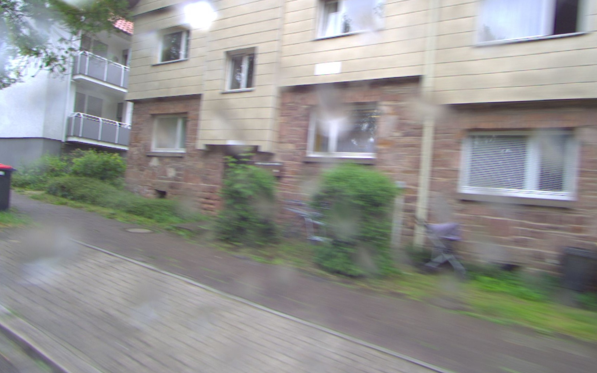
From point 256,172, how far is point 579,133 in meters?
5.90

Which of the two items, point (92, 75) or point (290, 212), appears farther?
point (92, 75)

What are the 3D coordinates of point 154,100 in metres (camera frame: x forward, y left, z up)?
(11.92, 4.67, 2.70)

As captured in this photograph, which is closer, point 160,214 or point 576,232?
point 576,232

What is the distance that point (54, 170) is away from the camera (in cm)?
1459

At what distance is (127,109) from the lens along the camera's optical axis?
18715 millimetres

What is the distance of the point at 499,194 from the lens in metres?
6.78

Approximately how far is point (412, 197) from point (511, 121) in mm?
2232

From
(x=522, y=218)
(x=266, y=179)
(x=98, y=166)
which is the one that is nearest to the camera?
(x=522, y=218)

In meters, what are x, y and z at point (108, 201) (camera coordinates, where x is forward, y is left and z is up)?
(10.47, 5.44, -0.43)

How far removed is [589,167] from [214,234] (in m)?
6.96

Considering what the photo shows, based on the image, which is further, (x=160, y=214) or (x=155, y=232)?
(x=160, y=214)

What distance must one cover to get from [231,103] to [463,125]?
19.0 feet

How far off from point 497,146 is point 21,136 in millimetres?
19068

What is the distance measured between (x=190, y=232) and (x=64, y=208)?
4.56 m

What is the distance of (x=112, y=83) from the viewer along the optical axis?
17192 millimetres

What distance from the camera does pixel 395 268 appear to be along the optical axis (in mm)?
6701

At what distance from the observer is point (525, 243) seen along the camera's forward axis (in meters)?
6.32

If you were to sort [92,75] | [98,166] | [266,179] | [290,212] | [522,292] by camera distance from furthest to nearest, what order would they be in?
[92,75] → [98,166] → [290,212] → [266,179] → [522,292]

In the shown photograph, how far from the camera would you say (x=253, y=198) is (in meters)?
7.41

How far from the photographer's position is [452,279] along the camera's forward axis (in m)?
6.15

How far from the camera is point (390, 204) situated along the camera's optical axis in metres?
6.00

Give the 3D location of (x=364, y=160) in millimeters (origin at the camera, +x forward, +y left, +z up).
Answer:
(7947, -1451, 550)
